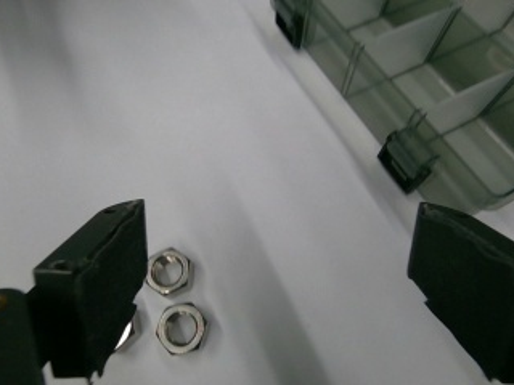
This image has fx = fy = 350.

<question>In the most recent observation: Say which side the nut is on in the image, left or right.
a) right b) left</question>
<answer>b</answer>
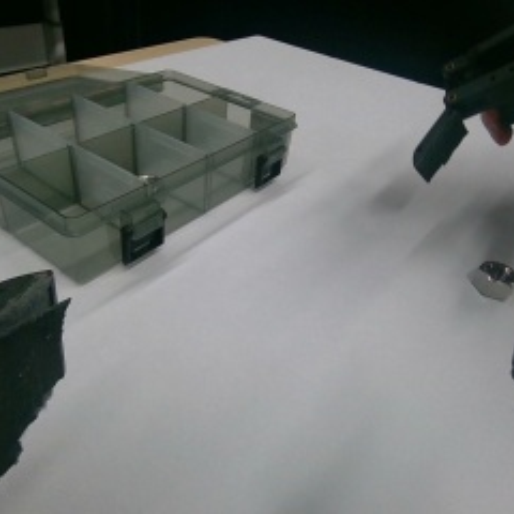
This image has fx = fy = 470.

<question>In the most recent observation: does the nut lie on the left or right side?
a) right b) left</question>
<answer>a</answer>
